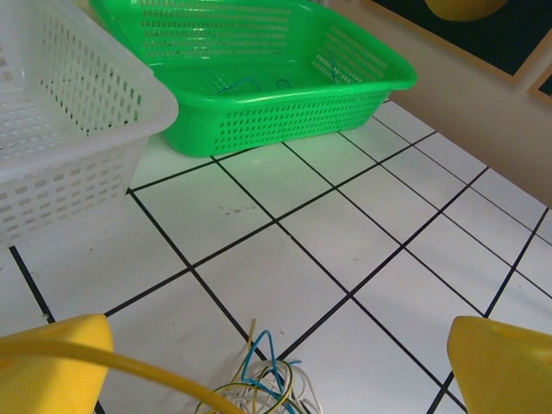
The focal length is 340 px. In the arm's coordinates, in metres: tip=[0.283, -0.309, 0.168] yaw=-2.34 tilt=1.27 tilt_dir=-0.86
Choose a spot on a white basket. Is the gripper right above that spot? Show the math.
White basket: at (83, 105)
Spot straight below the gripper: below the image
Gap right in the image ≈ -0.159 m
Gap up in the image ≈ 0.252 m
Image right, in the arm's axes = (cos(yaw), sin(yaw)) = (cos(-2.34), sin(-2.34)) = (-0.696, -0.718)
Image up, in the arm's axes = (-sin(yaw), cos(yaw)) = (0.718, -0.696)
Move = gap right × image right + gap up × image up = -0.159 × (-0.696, -0.718) + 0.252 × (0.718, -0.696) = (0.292, -0.061) m
New position = tip + move = (0.283, -0.309) + (0.292, -0.061) = (0.575, -0.370) m
Distance to move = √(0.292² + (-0.061)²) = 0.298 m
Lined up (within 0.02 m)? 0.298 ≥ 0.02, so no
